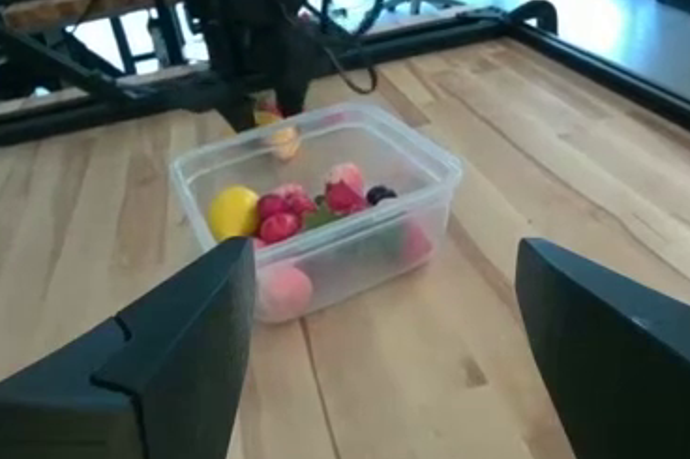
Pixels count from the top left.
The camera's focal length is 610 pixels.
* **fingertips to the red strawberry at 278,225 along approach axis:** 0.274 m
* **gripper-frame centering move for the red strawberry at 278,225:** left: 0.055 m, down: 0.128 m
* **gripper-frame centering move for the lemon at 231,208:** left: 0.091 m, down: 0.126 m
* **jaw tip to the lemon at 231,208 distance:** 0.334 m
